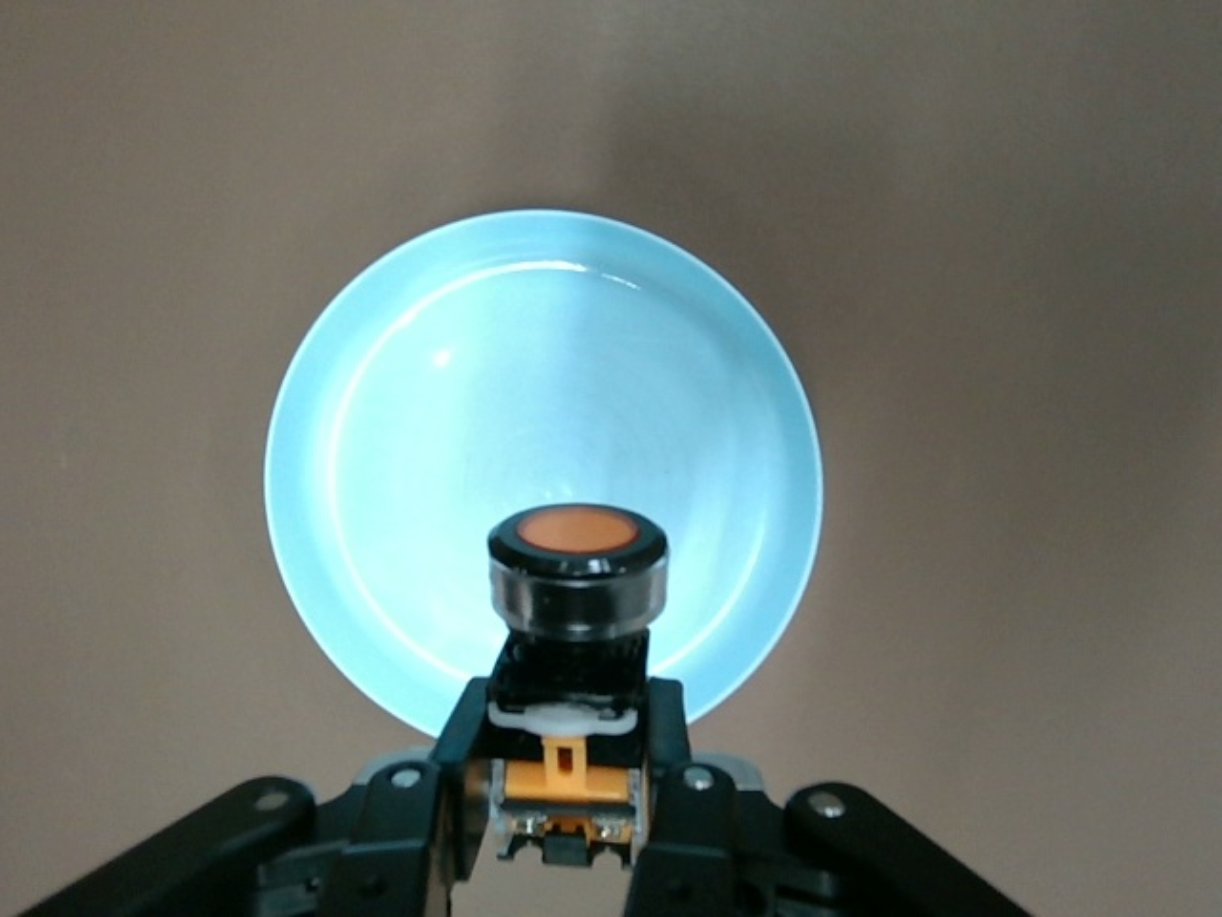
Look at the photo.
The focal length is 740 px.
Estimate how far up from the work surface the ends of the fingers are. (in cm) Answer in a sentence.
I'd estimate 10.7 centimetres.
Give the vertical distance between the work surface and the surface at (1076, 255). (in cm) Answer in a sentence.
It's 0.0 centimetres up.
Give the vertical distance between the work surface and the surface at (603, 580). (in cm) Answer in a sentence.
It's 13.8 centimetres up.
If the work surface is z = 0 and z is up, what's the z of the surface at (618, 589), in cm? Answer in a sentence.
It's 13.7 centimetres up.
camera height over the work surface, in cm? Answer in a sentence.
The camera is at 26.0 centimetres.
